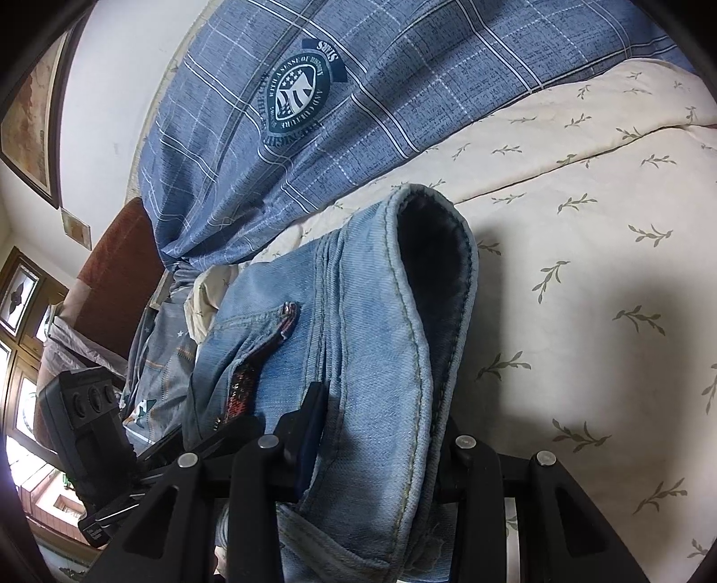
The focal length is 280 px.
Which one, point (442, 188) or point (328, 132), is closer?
point (442, 188)

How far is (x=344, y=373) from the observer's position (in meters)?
0.10

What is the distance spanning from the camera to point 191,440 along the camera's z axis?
154mm

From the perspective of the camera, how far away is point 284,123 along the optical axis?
270 mm

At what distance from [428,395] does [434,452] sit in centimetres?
1.8

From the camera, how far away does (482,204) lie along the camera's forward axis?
6.75 inches

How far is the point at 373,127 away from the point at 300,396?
0.936 ft

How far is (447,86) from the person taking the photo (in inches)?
7.85

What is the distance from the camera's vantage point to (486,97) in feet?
0.60

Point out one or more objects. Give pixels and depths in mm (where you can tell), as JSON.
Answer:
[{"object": "red-brown headboard", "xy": [121, 278]}, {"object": "jeans", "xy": [368, 341], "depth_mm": 100}]

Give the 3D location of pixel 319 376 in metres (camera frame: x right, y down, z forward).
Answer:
(-0.019, 0.026, 0.117)

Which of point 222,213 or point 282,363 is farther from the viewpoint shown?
point 222,213

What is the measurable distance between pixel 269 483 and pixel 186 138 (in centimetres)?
55.5

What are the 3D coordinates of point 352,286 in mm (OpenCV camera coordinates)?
(-4, -12, 113)

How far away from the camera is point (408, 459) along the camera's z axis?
73mm

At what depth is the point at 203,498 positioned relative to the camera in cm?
5.7

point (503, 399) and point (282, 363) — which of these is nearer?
point (503, 399)

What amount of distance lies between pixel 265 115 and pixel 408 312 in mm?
387
